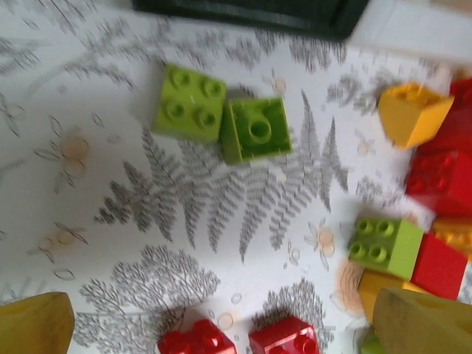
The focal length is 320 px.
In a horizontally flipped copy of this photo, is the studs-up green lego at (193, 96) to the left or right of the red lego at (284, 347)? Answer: Right.
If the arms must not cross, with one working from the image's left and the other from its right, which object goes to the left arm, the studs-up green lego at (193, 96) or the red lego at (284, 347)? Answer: The studs-up green lego.
